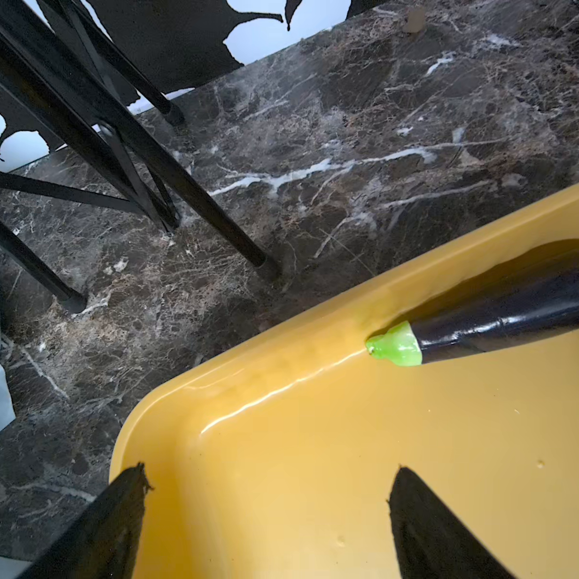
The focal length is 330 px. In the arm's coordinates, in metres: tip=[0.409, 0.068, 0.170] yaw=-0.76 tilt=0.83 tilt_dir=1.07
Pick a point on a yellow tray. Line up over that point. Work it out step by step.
Yellow tray: at (306, 451)
Going straight down, the gripper lands at: (322, 444)
Error right in the picture: about -0.012 m
Error up in the picture: about -0.005 m
Picture right, in the arm's axes = (cos(yaw), sin(yaw)) = (cos(-0.76), sin(-0.76)) = (0.725, -0.689)
Picture up, in the arm's axes = (-sin(yaw), cos(yaw)) = (0.689, 0.725)
Move = error right * picture right + error up * picture up = -0.012 * (0.725, -0.689) + (-0.005) * (0.689, 0.725) = (-0.012, 0.005) m
Target = tip + move = (0.409, 0.068) + (-0.012, 0.005) = (0.397, 0.073) m
Distance to move = sqrt((-0.012)^2 + 0.005^2) = 0.013 m
Lined up before moving (within 0.02 m)? 0.013 < 0.02, so yes
